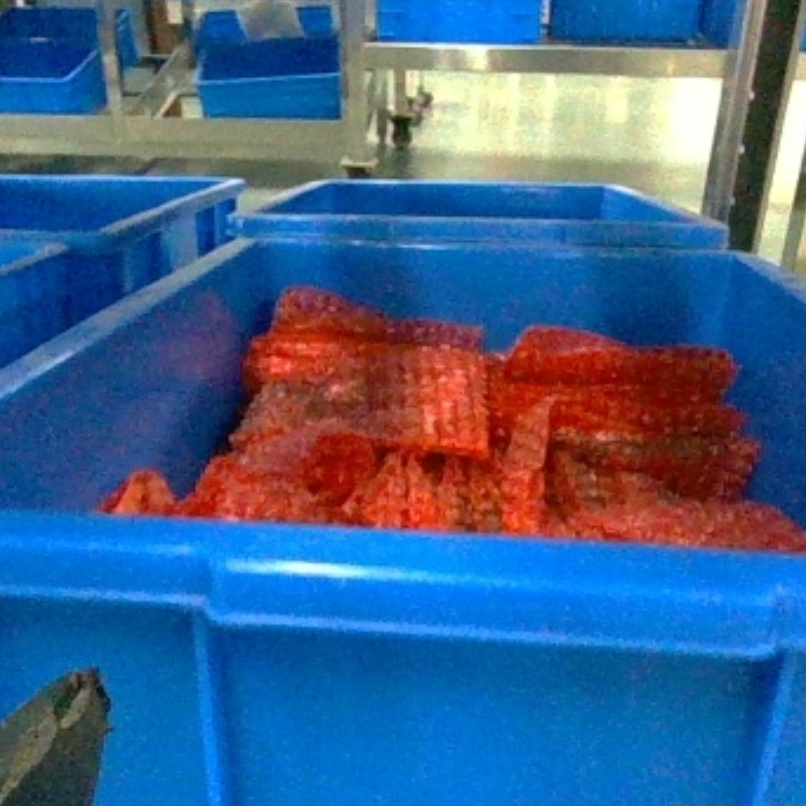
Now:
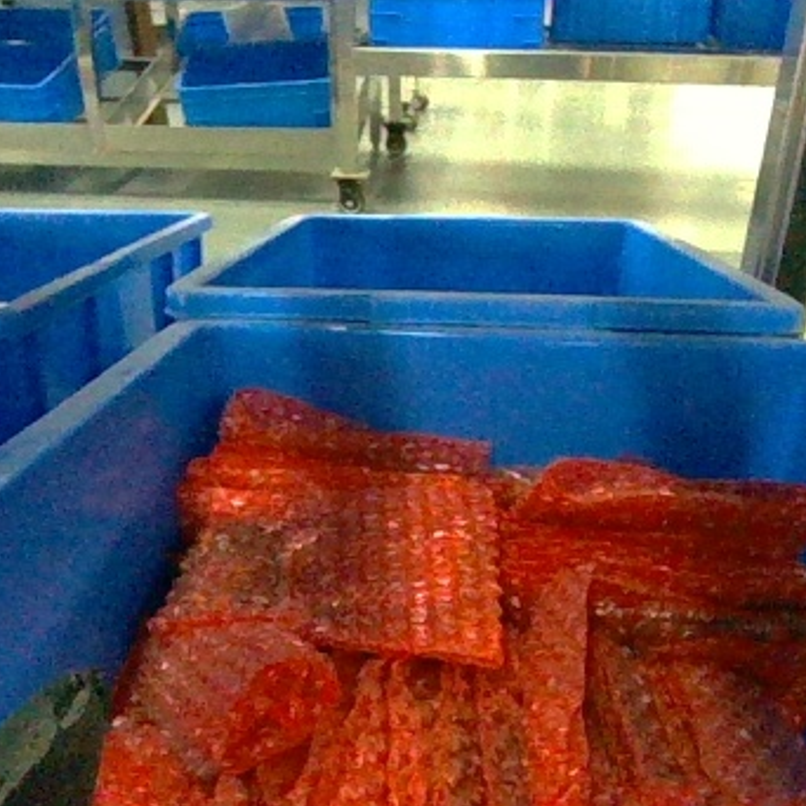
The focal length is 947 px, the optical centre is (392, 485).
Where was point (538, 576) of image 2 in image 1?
[516, 409]
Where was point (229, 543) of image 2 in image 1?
[285, 389]
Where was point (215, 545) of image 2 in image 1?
[274, 392]
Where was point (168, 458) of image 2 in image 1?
[232, 340]
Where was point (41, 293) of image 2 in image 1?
[121, 223]
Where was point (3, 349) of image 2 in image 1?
[96, 265]
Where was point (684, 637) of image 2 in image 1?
[625, 454]
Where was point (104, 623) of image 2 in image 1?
[199, 432]
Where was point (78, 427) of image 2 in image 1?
[184, 285]
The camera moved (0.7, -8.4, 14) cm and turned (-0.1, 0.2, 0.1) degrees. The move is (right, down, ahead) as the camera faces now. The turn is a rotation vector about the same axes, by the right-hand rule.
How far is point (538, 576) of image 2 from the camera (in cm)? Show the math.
Same point in image 1: (516, 409)
Lens distortion: small
With the camera's turn undone = (516, 409) rotated by (0.1, -0.2, -0.1) degrees = (513, 407)
Shift in y = 407 - 576 = -169 px
Pixels from centre = 407 - 485 = -78 px
Depth = (focal length * move down - pixels from centre * move ahead) / shift = (947 * (-8.4) - (-78) * 14) / (-169) = (-7954.8 - (-1092)) / (-169) = -6862.8 / (-169) = 40.6 cm
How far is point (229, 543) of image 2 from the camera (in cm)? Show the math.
Same point in image 1: (285, 389)
Lens distortion: small
With the camera's turn undone = (285, 389) rotated by (0.1, -0.2, -0.1) degrees = (281, 387)
Shift in y = 387 - 543 = -156 px
Pixels from centre = 387 - 485 = -98 px
Depth = (focal length * move down - pixels from centre * move ahead) / shift = (947 * (-8.4) - (-98) * 14) / (-156) = (-7954.8 - (-1372)) / (-156) = -6582.8 / (-156) = 42.2 cm
